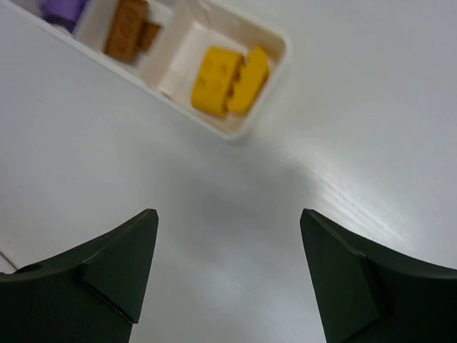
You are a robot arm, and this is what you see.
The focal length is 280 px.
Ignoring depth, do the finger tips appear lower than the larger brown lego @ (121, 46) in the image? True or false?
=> true
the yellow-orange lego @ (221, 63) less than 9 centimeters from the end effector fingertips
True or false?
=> false
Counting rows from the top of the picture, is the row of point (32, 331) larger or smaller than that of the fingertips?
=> larger
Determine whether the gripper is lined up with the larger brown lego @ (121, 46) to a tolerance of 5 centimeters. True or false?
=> false
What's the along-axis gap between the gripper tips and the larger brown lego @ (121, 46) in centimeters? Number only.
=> 20.7
